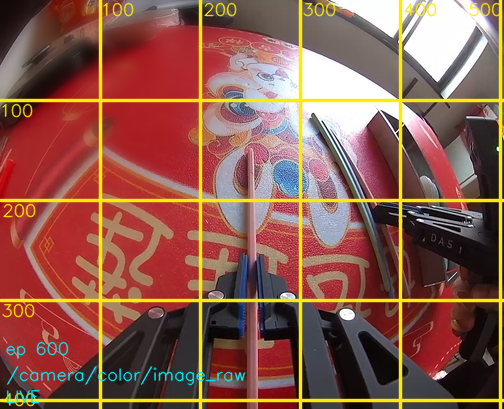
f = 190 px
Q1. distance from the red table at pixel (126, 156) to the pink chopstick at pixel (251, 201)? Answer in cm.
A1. As the crow flies, the red table at pixel (126, 156) to the pink chopstick at pixel (251, 201) is 11.8 cm.

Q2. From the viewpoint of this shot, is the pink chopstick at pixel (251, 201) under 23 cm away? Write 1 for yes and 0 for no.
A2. 1

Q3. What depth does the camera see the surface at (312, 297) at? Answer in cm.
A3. The surface at (312, 297) is at a depth of 13.0 cm.

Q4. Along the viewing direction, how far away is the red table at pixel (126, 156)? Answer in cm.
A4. Along the camera's viewing axis, the red table at pixel (126, 156) is 14.2 cm out.

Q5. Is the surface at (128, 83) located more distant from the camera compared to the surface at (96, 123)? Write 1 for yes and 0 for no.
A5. 1

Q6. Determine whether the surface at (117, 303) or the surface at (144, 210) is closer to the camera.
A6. Of the surface at (144, 210) and the surface at (117, 303), the one nearer the lens is the surface at (117, 303).

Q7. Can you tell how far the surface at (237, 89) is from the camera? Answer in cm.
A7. The depth of the surface at (237, 89) is 21.6 cm.

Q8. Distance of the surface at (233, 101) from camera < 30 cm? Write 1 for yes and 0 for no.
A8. 1

